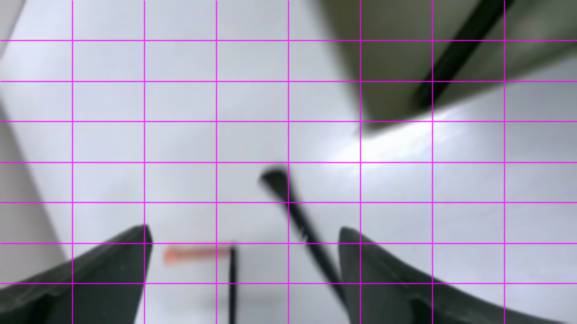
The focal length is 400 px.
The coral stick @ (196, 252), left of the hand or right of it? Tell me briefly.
Left for the coral stick @ (196, 252).
